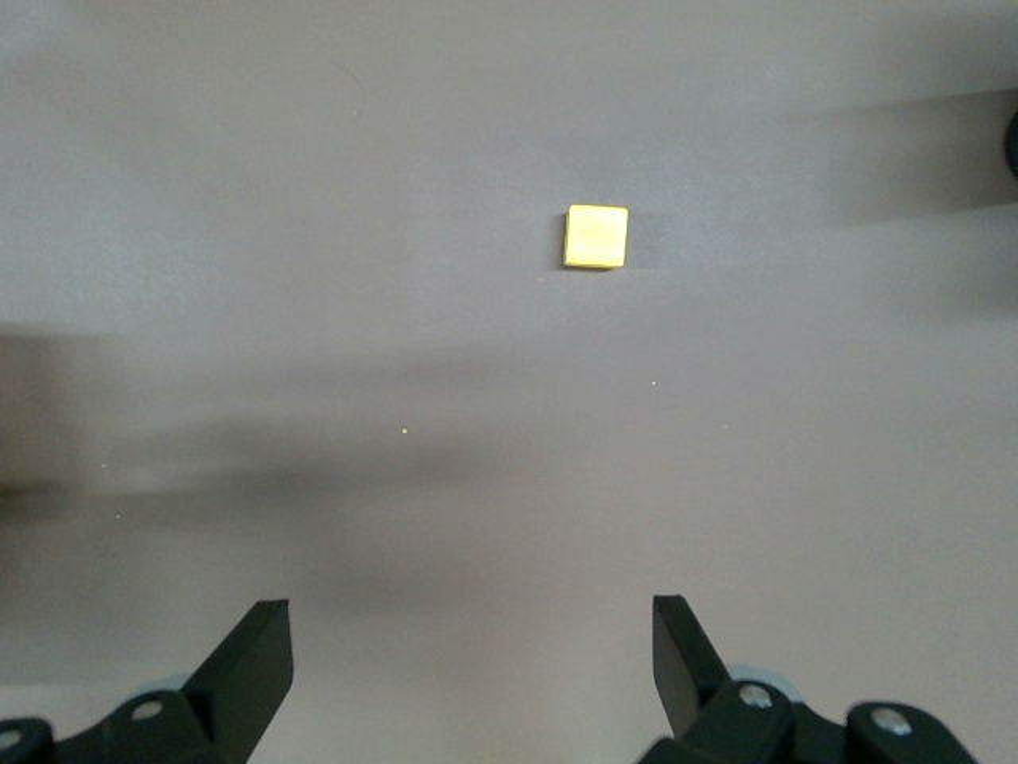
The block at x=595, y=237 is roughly 0.055 metres across.
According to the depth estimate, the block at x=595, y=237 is 0.530 metres from the camera.
